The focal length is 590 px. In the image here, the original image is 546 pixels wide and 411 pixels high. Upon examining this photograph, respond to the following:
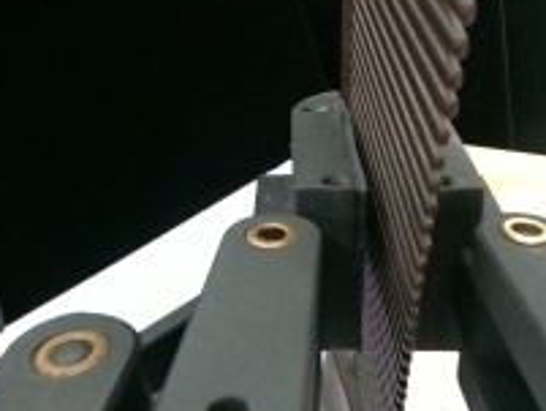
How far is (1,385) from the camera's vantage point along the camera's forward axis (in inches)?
2.28

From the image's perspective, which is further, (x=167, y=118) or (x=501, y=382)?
(x=167, y=118)

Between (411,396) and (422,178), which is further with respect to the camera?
(411,396)

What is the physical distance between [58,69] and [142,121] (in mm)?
193

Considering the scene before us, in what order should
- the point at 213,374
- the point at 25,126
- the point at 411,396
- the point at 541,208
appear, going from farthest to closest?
the point at 25,126
the point at 541,208
the point at 411,396
the point at 213,374

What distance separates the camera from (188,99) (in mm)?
1283

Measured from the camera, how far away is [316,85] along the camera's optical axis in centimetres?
141.8

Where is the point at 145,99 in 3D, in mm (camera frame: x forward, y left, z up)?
(1240, 262, 222)

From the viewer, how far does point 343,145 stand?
0.333 ft

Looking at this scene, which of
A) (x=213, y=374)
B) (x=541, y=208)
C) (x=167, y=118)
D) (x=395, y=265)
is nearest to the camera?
(x=213, y=374)

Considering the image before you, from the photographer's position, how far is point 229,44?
1.29 m

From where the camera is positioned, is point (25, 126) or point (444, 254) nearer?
point (444, 254)

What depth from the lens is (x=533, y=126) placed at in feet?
4.96

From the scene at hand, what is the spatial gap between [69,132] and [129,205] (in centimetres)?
20.1

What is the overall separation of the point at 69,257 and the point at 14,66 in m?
0.40

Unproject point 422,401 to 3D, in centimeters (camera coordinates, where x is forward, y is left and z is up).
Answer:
(30.6, -7.7, -10.0)

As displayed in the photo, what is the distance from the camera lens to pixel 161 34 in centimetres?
121.4

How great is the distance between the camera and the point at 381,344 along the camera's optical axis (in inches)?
3.58

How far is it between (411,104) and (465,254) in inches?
0.94

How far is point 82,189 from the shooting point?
1242 mm

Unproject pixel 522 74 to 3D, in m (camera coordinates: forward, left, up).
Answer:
(1.452, -0.645, 0.335)

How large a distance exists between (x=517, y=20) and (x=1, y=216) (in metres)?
1.24
